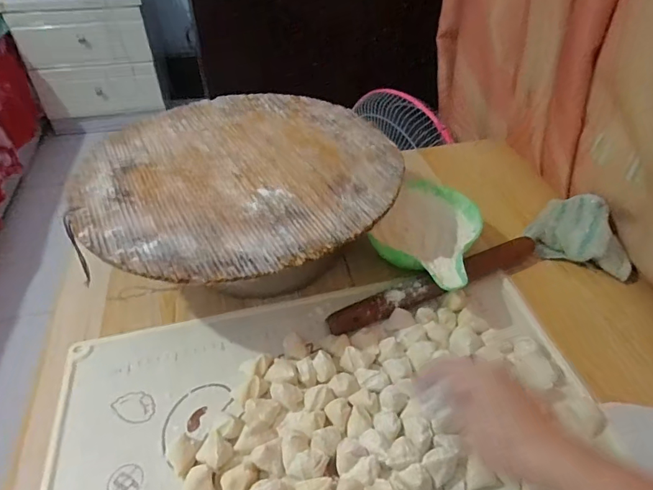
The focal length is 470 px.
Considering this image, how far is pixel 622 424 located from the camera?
43.0 cm

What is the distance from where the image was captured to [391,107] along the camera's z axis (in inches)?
37.36

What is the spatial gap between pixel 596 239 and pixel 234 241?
0.446 metres

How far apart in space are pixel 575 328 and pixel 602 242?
0.132 m

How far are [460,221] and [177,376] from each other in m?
0.378

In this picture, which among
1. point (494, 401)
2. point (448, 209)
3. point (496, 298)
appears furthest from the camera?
point (448, 209)

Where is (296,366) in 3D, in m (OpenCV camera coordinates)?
(-0.030, 0.123, 0.477)

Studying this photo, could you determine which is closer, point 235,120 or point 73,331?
point 73,331

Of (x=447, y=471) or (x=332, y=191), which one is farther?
(x=332, y=191)

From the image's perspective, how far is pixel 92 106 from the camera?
74.34 inches

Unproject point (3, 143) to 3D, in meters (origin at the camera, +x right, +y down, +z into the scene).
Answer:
(-1.000, -0.313, 1.498)

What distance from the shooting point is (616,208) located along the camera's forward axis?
593 mm

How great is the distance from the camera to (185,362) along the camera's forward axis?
1.638ft

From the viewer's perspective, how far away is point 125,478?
41.4cm

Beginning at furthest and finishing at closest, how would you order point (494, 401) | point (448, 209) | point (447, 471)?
point (448, 209), point (447, 471), point (494, 401)

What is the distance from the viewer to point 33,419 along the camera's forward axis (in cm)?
45.8

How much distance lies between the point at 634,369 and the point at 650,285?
122mm

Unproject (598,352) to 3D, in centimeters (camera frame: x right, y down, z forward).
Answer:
(29.7, 11.7, 49.8)

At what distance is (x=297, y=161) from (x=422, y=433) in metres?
0.313

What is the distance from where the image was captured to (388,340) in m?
0.481

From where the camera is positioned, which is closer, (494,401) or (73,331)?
(494,401)

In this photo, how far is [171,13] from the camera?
2108 millimetres

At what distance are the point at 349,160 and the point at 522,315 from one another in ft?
0.881
